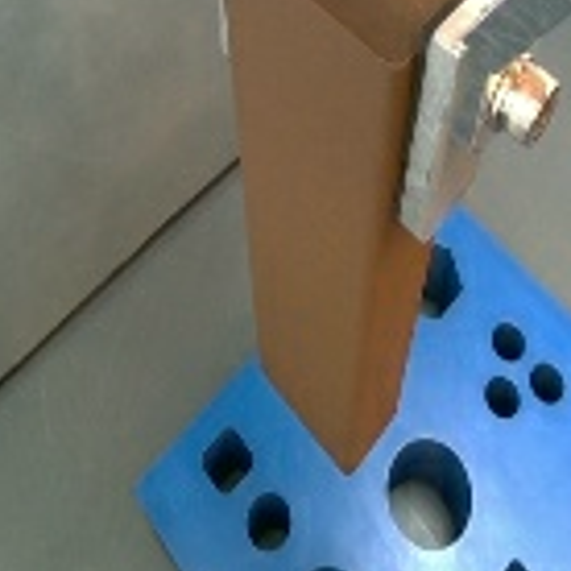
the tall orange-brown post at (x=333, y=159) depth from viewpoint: 134 mm
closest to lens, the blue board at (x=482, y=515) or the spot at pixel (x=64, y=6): the blue board at (x=482, y=515)
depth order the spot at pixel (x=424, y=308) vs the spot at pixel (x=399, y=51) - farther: the spot at pixel (x=424, y=308)
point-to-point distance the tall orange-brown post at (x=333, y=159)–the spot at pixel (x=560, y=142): 407 mm
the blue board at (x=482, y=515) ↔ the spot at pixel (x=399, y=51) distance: 259 mm
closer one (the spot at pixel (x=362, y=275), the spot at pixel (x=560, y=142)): the spot at pixel (x=362, y=275)
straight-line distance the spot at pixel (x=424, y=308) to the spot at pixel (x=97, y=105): 238 mm
